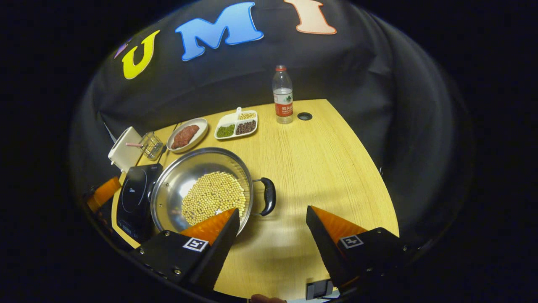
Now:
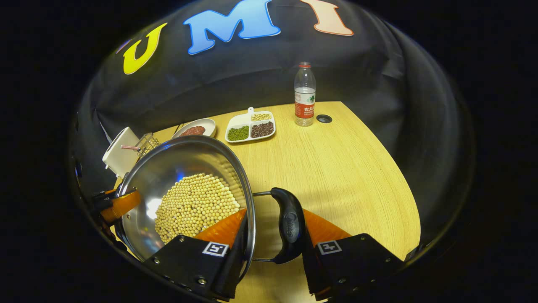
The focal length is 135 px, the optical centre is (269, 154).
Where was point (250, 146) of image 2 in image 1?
[234, 142]
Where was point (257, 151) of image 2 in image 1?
[239, 146]
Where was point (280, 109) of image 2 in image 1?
[265, 108]
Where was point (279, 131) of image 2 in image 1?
[261, 129]
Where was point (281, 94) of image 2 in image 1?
[266, 94]
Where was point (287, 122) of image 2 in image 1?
[269, 120]
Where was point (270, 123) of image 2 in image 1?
[253, 122]
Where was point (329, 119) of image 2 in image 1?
[310, 117]
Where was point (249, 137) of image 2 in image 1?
[234, 134]
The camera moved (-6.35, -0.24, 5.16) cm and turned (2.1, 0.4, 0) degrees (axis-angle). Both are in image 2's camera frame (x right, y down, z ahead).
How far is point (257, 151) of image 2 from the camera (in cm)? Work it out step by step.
Match in image 1: (239, 146)
Lens distortion: small
Without the rotation = (239, 146) rotated by (-2.1, -0.4, 0) degrees = (238, 151)
Shift in x = 238 - 257 = -19 px
Pixels from centre = 238 - 269 = -31 px
Depth = (focal length · move right - pixels from centre · move ahead) / shift = (135 · (-6.35) - (-31) · 5.16) / (-19) = (-857.25 - (-159.96)) / (-19) = -697.29 / (-19) = 36.7 cm
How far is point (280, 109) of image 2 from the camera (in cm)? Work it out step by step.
Match in image 1: (265, 108)
Lens distortion: too large to triangulate
Estimated depth ≈ 51.3 cm
